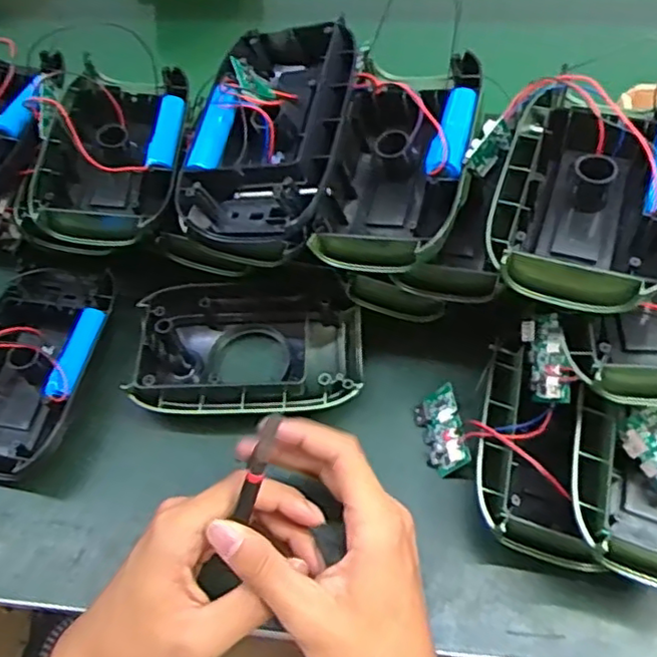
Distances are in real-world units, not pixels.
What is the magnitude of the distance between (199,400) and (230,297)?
0.277ft

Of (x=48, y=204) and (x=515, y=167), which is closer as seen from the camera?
(x=515, y=167)

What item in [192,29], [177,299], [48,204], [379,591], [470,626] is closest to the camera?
[379,591]

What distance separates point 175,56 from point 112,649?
1012mm

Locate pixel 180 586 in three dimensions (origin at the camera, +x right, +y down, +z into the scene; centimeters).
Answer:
(-7.5, 13.0, 32.8)

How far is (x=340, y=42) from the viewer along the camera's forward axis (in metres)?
0.409

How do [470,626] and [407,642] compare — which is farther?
[470,626]

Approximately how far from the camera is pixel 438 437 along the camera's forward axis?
1.400ft

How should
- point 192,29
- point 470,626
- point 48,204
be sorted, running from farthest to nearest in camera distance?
point 192,29
point 48,204
point 470,626

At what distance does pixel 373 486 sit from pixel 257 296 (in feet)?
0.652

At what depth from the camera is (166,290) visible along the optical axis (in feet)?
1.525

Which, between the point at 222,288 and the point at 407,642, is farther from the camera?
the point at 222,288

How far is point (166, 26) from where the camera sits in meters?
1.081

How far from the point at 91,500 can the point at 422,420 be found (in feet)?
0.742

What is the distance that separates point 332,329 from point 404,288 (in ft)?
0.285

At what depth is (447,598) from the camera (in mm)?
382

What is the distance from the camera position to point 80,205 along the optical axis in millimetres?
467

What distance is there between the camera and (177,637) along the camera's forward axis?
1.048 ft

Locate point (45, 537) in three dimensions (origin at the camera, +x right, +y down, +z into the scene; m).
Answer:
(-0.180, 0.132, 0.411)

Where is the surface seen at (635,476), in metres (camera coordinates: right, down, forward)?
(0.171, 0.082, 0.364)

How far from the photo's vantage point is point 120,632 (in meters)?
0.328

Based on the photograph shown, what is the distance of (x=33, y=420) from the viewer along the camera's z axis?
450mm

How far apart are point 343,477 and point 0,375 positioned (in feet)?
0.919
